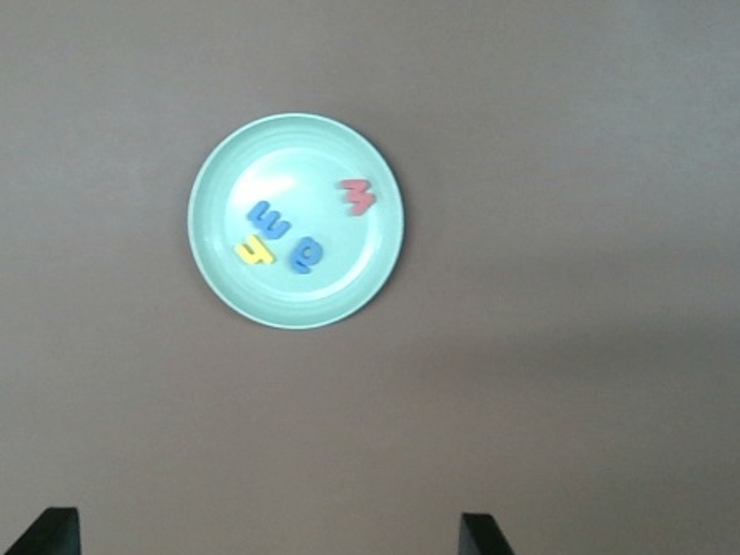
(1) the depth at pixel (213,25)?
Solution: 0.599 m
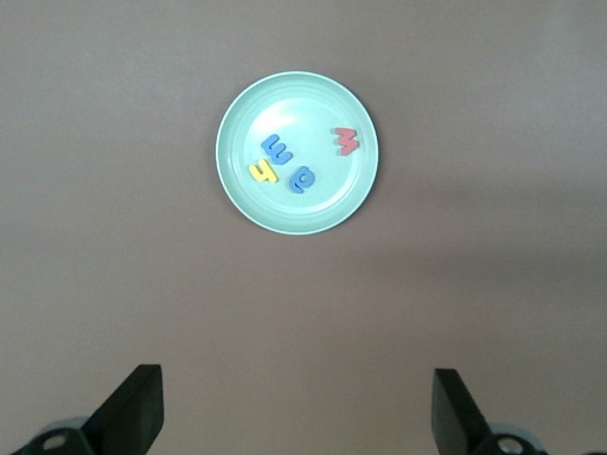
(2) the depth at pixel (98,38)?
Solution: 0.570 m
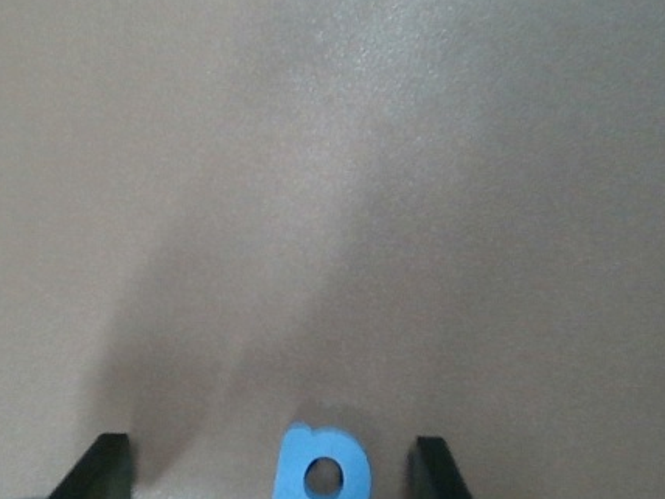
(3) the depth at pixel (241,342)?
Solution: 0.159 m
